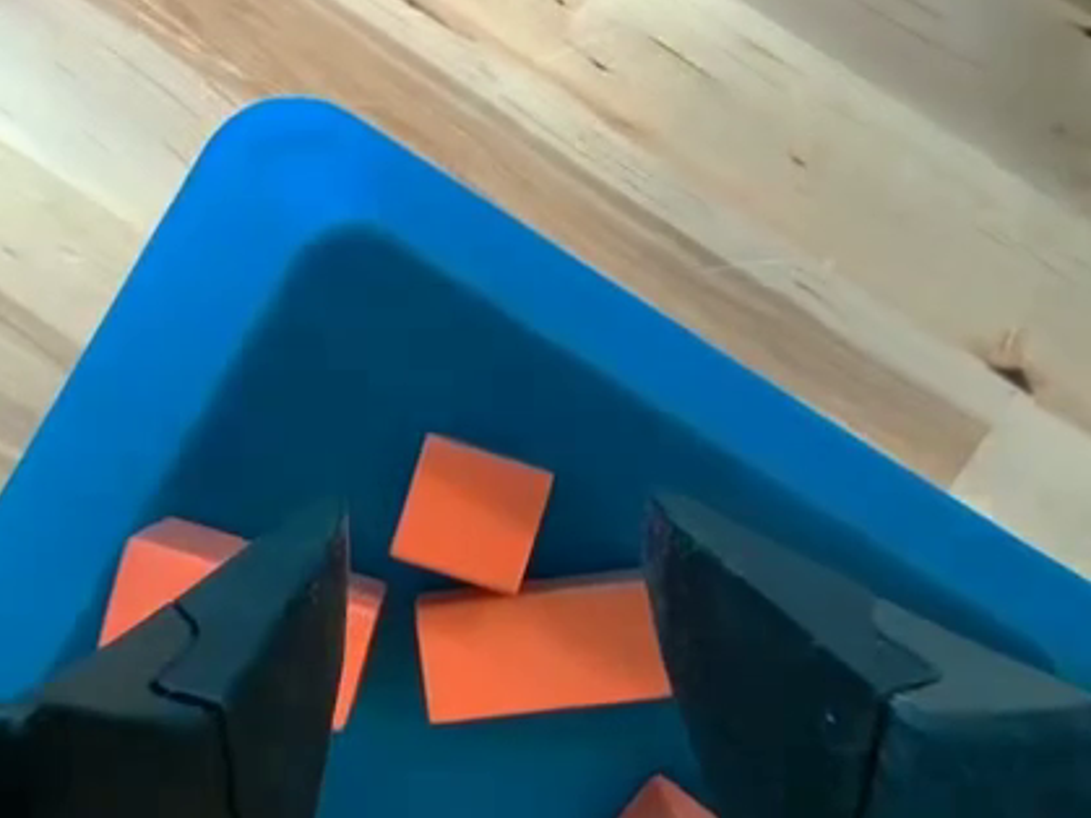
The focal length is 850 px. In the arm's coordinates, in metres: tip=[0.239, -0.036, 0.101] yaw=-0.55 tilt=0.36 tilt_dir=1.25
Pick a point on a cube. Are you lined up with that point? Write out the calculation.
Cube: at (475, 506)
Going straight down, the gripper lands at: (505, 461)
Error right in the picture ≈ -0.006 m
Error up in the picture ≈ -0.011 m
Picture right, in the arm's axes = (cos(yaw), sin(yaw)) = (cos(-0.55), sin(-0.55)) = (0.853, -0.523)
Picture up, in the arm's axes = (-sin(yaw), cos(yaw)) = (0.523, 0.853)
Move = error right * picture right + error up * picture up = -0.006 * (0.853, -0.523) + (-0.011) * (0.523, 0.853) = (-0.011, -0.006) m
New position = tip + move = (0.239, -0.036) + (-0.011, -0.006) = (0.228, -0.042) m
Distance to move = sqrt((-0.011)^2 + (-0.006)^2) = 0.013 m
Lined up (within 0.02 m)? 0.013 < 0.02, so yes
